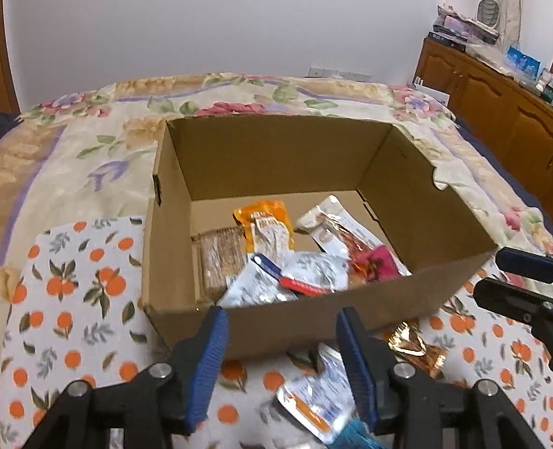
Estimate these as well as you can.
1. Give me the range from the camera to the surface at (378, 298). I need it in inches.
8.1 inches
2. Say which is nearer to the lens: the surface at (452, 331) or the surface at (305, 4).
The surface at (452, 331)
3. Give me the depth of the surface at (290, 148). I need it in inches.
14.7 inches
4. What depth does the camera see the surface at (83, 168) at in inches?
18.3 inches
